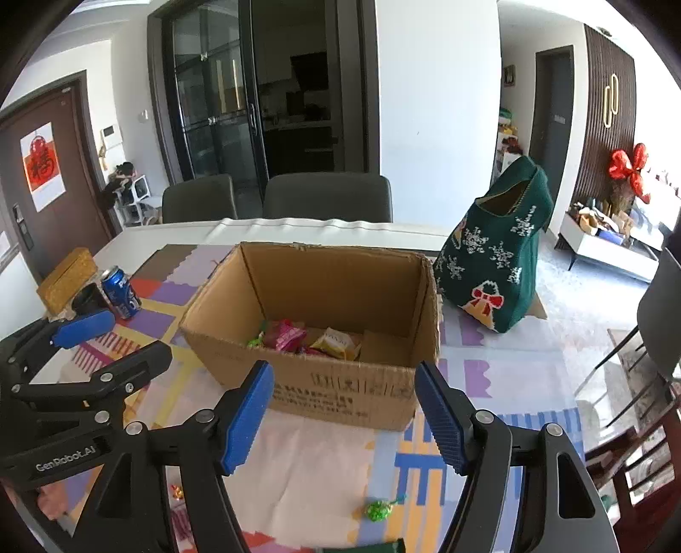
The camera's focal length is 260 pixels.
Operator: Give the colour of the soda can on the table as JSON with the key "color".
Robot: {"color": "blue"}
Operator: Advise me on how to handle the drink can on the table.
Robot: Grip it gently around the middle and keep it upright so it doesn't dent or spill.
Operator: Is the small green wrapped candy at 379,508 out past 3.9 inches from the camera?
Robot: Yes
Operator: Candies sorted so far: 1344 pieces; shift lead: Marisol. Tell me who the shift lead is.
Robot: The shift lead is Marisol.
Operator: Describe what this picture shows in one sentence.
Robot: Black and blue robot grippers reach over a dining table with a patterned cloth, holding an open cardboard box with wrapped sweets, a green knitted bag and a drink can, in a bright home.
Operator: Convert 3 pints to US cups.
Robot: 6 US cups, taking US pints.
